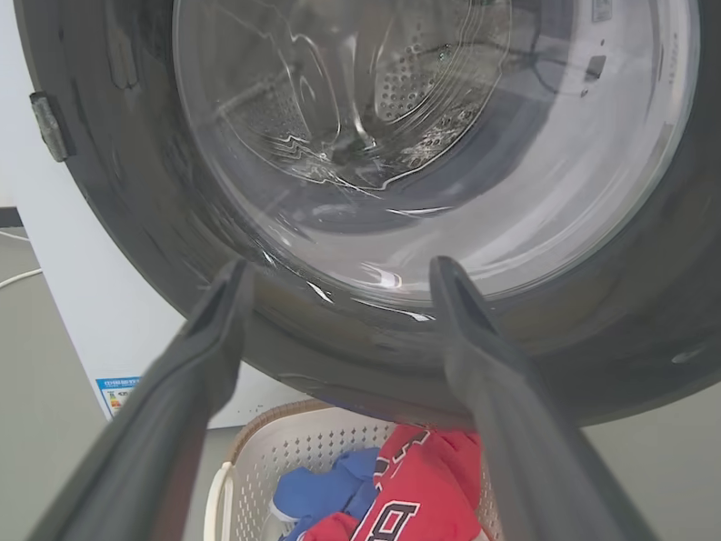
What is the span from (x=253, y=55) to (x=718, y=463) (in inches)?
31.06

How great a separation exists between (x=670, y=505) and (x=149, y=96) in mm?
745

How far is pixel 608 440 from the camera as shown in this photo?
0.638 meters

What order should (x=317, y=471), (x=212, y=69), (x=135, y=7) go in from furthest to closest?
(x=317, y=471)
(x=212, y=69)
(x=135, y=7)

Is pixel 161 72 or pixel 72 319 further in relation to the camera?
pixel 72 319

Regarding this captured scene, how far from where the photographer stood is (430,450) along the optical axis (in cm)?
45.6

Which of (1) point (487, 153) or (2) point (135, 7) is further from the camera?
(1) point (487, 153)

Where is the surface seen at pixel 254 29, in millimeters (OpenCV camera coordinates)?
(-84, -189, 336)

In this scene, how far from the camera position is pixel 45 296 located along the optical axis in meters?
0.813

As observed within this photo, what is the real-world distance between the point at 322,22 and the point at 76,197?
249 millimetres

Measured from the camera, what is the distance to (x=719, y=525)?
55.5 cm

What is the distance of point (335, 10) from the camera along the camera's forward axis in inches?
13.50

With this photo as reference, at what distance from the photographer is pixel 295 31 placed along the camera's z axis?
0.347 meters

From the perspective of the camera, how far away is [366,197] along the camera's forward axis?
447mm

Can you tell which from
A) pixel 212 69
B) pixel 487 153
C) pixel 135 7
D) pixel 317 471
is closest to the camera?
pixel 135 7

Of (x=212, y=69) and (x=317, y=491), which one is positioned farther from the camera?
(x=317, y=491)

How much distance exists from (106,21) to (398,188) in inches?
11.03

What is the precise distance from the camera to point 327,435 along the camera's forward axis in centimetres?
51.5

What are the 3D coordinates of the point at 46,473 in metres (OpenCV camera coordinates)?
(-0.397, 0.257, 0.565)

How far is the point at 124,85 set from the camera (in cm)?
29.8

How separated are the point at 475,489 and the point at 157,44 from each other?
49.7cm

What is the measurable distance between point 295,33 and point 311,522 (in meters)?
0.450

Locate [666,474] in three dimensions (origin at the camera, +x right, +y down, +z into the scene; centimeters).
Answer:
(41.6, 27.8, 60.7)
